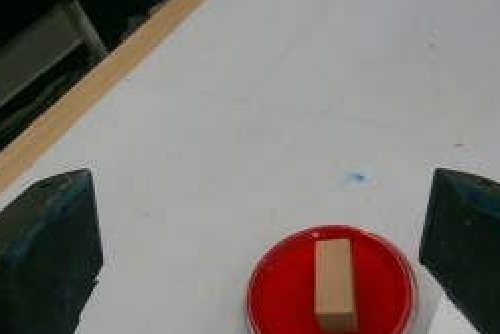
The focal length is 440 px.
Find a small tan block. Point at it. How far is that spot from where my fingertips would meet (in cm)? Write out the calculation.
Where the fingertips would meet: at (258, 205), depth ≈ 10.8 cm
Small tan block: at (335, 310), depth ≈ 17.1 cm
Forward = object depth − fingertip depth = 17.1 − 10.8 = 6.3 cm
Right of the fingertips ≈ 3.3 cm
Down from the fingertips ≈ 3.8 cm
Straight-line distance = √(forward² + right² + down²) = √(6.3² + 3.3² + 3.8²) = 8.1 cm
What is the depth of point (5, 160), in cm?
43.0
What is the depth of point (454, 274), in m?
0.094
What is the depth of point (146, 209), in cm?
29.8
